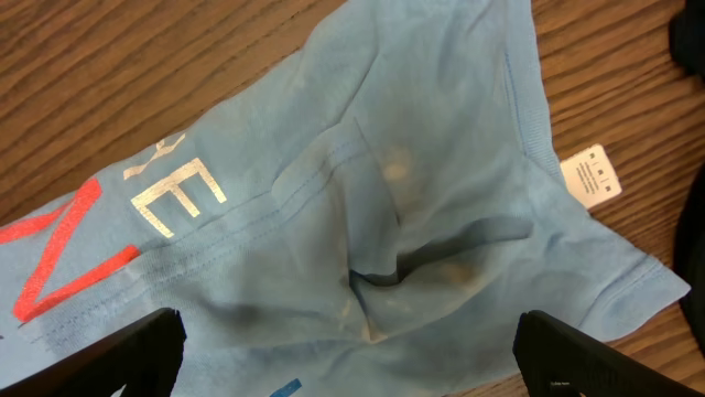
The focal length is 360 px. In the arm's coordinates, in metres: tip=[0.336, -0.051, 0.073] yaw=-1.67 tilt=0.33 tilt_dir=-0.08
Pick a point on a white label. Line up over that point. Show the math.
White label: pixel (592, 176)
Going straight down, the gripper lands at: (350, 263)
Offset right in the picture ~ 0.115 m
Offset up in the picture ~ 0.038 m
Picture right, in the arm's axes = (cos(yaw), sin(yaw)) = (cos(-1.67), sin(-1.67)) = (-0.099, -0.995)
Picture up, in the arm's axes = (-sin(yaw), cos(yaw)) = (0.995, -0.099)
Move = offset right * picture right + offset up * picture up = 0.115 * (-0.099, -0.995) + 0.038 * (0.995, -0.099) = (0.026, -0.118) m
Goal = tip + move = (0.336, -0.051) + (0.026, -0.118) = (0.362, -0.169) m
Length of the move = sqrt(0.026**2 + (-0.118)**2) = 0.121 m
Lined up already (within 0.02 m)? 0.121 >= 0.02, so no
